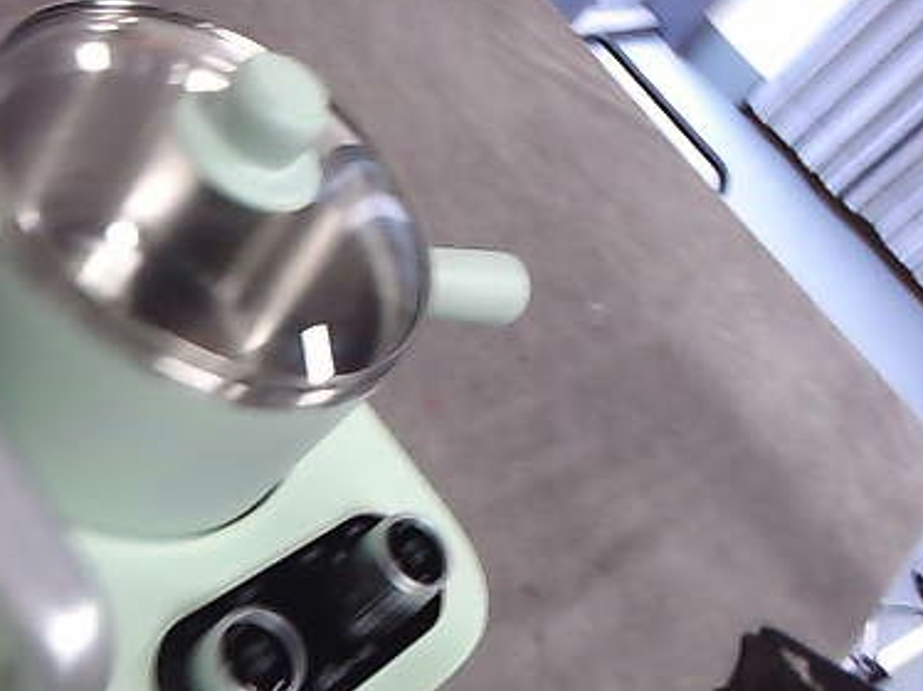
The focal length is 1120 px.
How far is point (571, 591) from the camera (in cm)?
55.5
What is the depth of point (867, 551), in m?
0.727
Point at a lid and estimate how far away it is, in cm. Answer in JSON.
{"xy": [188, 206], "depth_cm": 34.9}
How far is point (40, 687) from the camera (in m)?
0.270
